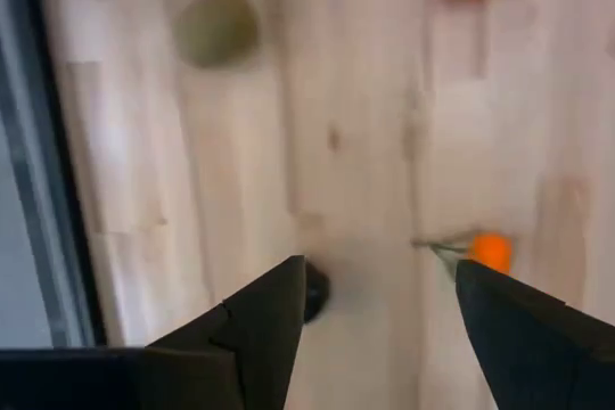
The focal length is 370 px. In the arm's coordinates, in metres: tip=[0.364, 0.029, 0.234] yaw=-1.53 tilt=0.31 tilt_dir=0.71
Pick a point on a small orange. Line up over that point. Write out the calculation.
Small orange: pixel (490, 249)
Spot straight below the gripper: (408, 203)
Error right in the picture ≈ 0.066 m
Error up in the picture ≈ -0.033 m
Picture right, in the arm's axes = (cos(yaw), sin(yaw)) = (cos(-1.53), sin(-1.53)) = (0.041, -0.999)
Picture up, in the arm's axes = (-sin(yaw), cos(yaw)) = (0.999, 0.041)
Move = error right * picture right + error up * picture up = 0.066 * (0.041, -0.999) + (-0.033) * (0.999, 0.041) = (-0.030, -0.067) m
New position = tip + move = (0.364, 0.029) + (-0.030, -0.067) = (0.334, -0.038) m
Length of the move = sqrt((-0.030)^2 + (-0.067)^2) = 0.073 m
Lined up to begin with (within 0.02 m)? 0.073 >= 0.02, so no
